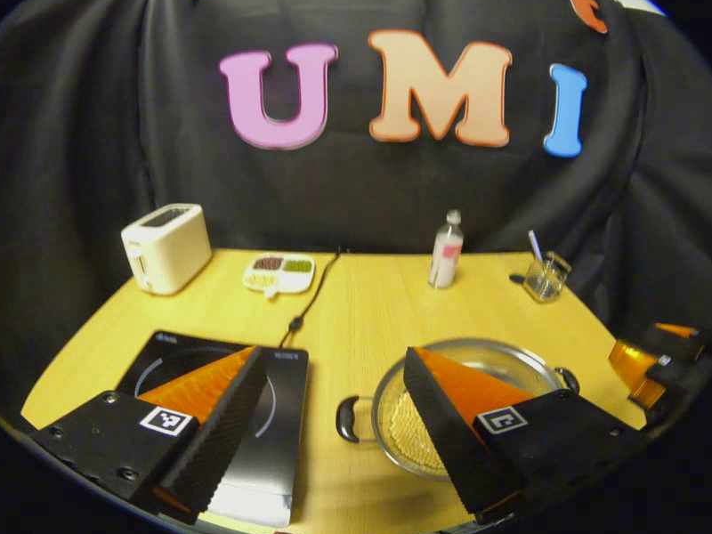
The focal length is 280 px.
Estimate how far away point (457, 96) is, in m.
0.546
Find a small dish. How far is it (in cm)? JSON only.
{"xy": [279, 273], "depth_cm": 65.9}
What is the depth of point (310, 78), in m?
0.572
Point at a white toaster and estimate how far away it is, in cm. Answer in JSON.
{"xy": [166, 248], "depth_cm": 53.4}
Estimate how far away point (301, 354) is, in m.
0.375
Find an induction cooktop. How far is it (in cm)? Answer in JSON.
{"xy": [282, 416], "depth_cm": 26.7}
